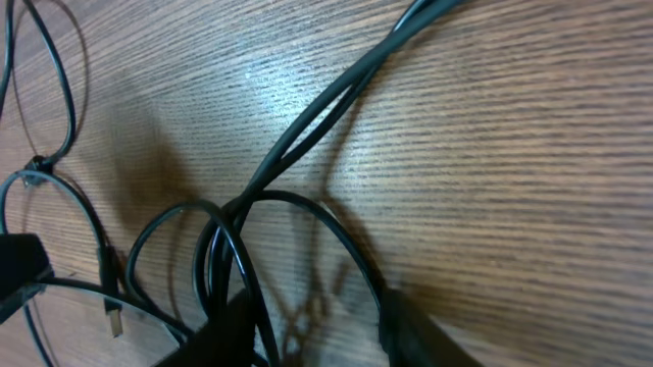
In this picture, how far from the camera is the surface at x=249, y=142? Answer in cm.

Its depth is about 12.6 cm.

So how far away from us is the surface at x=253, y=159 in this picture? Answer in cm.

The camera is 12.6 cm from the surface at x=253, y=159.

Give the depth of the surface at x=506, y=73 relative to the camera. Answer in cm.

Estimated at 8.1 cm.

